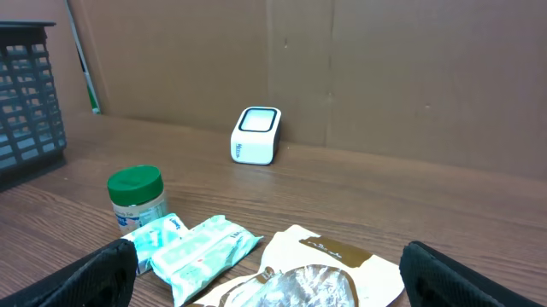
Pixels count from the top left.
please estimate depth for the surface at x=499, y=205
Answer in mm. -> 434mm
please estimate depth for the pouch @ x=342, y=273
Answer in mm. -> 281mm
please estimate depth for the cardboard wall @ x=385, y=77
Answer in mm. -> 547mm
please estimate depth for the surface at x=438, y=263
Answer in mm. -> 76mm
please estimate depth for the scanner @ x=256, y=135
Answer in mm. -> 562mm
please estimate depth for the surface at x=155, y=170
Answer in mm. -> 382mm
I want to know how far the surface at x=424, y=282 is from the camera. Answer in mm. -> 81mm
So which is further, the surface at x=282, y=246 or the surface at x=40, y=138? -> The surface at x=40, y=138
